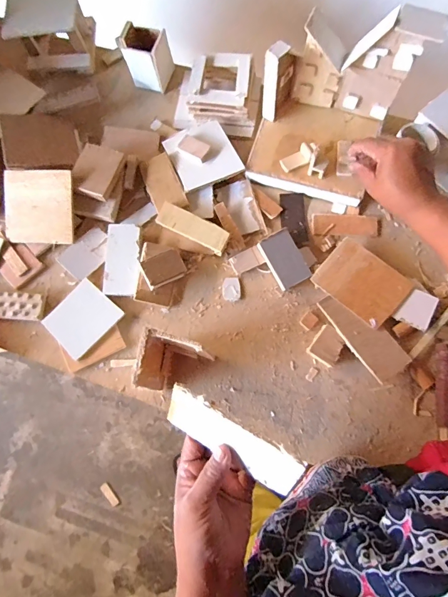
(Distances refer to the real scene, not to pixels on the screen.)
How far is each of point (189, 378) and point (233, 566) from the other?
0.706 feet

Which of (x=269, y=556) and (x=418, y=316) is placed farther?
(x=418, y=316)

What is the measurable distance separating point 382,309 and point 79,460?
114.1cm

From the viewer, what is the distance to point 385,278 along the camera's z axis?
0.491 m

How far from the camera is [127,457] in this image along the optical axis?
123.5cm

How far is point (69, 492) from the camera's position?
1202 mm

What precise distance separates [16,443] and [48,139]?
1.108 m

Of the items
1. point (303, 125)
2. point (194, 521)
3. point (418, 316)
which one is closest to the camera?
point (194, 521)

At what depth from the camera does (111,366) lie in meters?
0.485

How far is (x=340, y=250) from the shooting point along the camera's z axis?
50.5 cm

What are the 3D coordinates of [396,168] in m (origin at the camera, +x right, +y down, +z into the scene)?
(0.209, -0.158, 0.439)

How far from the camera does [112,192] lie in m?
0.530

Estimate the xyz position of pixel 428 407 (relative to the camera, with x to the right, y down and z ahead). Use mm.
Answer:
(259, 138, 460)

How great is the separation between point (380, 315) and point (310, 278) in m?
0.103

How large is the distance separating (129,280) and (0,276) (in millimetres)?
188

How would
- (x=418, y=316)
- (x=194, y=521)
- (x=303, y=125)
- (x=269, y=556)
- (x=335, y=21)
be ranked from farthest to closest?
(x=335, y=21), (x=303, y=125), (x=418, y=316), (x=269, y=556), (x=194, y=521)

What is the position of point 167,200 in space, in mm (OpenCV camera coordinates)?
(-83, -143, 529)

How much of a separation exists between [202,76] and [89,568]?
1393 millimetres

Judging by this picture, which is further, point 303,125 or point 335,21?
point 335,21

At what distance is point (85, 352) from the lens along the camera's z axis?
48.6 centimetres

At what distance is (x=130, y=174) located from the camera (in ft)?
1.790

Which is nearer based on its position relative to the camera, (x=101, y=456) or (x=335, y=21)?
(x=335, y=21)

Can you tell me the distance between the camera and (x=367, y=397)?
0.466 metres
